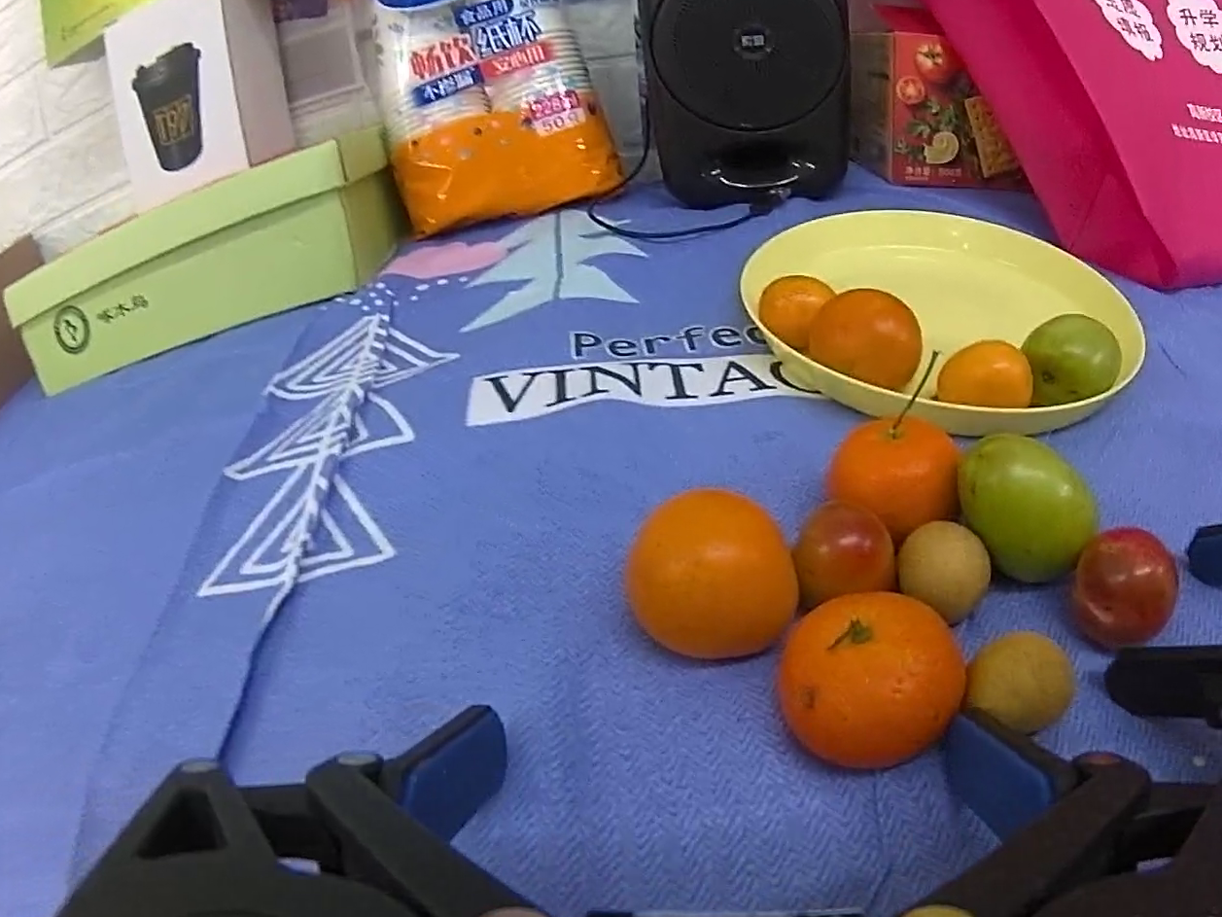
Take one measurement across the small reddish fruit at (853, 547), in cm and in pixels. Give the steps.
Real span ≈ 2.6 cm
Edges: (794, 562), (892, 539)
Span in the image = √((892 - 794)² + (562 - 539)²) = 101 px
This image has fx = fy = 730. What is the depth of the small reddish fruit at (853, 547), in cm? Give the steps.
Distance from the camera = focal length × real span / span in the image = 730 × 2.6 / 101 = 18.8 cm
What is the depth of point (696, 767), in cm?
15.9
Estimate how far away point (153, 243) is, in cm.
30.9
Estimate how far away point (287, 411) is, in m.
0.278
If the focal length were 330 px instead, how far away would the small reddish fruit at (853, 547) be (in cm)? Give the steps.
Distance from the camera = focal length × real span / span in the image = 330 × 2.6 / 101 = 8.5 cm
